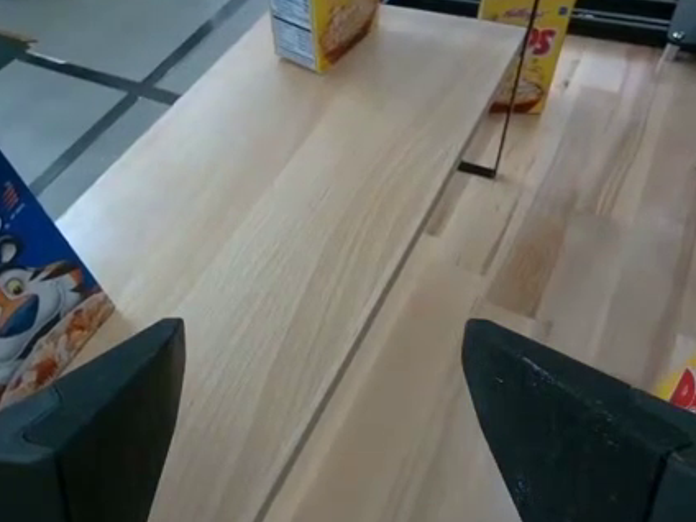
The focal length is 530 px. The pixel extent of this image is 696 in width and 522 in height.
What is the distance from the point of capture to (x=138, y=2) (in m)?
2.504

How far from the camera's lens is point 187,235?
28.7cm

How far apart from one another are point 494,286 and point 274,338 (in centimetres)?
23.9

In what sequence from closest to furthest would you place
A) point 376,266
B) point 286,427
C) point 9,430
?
point 9,430, point 286,427, point 376,266

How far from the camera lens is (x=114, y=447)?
0.229 ft

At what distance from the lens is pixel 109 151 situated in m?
1.843

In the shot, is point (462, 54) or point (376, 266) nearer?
point (376, 266)

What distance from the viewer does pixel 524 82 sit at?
524mm

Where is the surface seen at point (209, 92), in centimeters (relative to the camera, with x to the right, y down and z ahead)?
(-9.8, -11.9, 36.4)

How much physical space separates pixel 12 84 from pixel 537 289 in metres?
2.502

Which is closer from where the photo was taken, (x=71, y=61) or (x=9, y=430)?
(x=9, y=430)

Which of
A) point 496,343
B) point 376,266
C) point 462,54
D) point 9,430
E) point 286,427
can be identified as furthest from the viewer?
point 462,54

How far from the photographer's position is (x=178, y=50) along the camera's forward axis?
222.1 centimetres

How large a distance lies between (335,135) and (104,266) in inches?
6.22

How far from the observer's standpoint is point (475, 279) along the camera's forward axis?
0.439 m

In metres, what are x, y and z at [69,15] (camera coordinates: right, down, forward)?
(-1.399, -1.239, 2.493)

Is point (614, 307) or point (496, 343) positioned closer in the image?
point (496, 343)

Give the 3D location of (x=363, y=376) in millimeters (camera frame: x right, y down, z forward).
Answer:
(10, 84, 394)

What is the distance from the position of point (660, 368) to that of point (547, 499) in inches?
14.09

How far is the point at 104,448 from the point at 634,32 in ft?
2.255

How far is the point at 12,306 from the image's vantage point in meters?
0.201

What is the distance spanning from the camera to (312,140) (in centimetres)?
32.8

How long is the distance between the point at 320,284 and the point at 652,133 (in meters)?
0.413
